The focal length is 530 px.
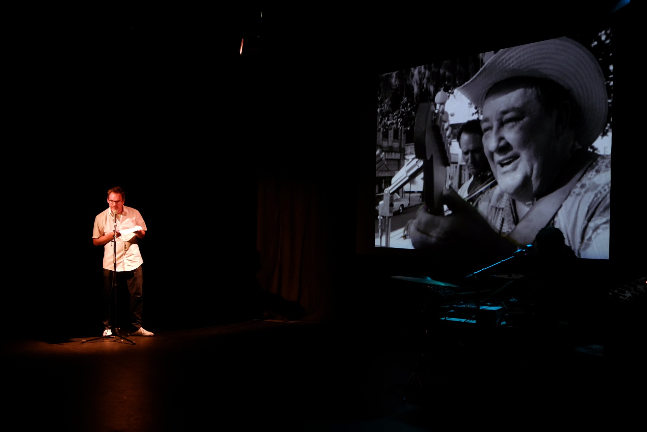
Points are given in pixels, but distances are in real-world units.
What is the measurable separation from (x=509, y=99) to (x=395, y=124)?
1.34 metres

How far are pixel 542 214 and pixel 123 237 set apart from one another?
13.4ft

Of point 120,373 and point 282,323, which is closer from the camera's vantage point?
point 120,373

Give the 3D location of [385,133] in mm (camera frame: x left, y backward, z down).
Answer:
(-703, -6043, -933)

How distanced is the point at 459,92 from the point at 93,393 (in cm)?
422

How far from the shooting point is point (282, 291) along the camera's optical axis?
23.4ft

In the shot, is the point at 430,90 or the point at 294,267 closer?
the point at 430,90

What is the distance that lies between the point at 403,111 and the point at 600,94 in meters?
2.02

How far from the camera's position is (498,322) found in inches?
150

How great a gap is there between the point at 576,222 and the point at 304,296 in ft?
11.7

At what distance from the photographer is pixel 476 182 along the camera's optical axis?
5.21 metres

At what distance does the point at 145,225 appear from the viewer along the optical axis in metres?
5.95

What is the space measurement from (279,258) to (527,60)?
3.89 metres

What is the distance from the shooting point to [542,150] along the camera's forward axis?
472 cm

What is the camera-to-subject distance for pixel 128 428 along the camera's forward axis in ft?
10.4

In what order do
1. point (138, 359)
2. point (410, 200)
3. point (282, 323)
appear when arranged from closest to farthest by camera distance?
point (138, 359) < point (410, 200) < point (282, 323)

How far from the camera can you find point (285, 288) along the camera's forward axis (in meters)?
7.09

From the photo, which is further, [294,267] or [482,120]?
[294,267]

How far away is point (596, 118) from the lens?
4.47 metres

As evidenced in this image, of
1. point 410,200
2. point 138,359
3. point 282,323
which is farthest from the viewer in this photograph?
point 282,323

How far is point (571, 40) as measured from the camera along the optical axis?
15.1 feet

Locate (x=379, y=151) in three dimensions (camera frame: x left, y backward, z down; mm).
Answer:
(-648, -6098, -745)

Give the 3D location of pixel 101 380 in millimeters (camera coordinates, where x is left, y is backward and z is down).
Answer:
(1724, -4121, 1274)
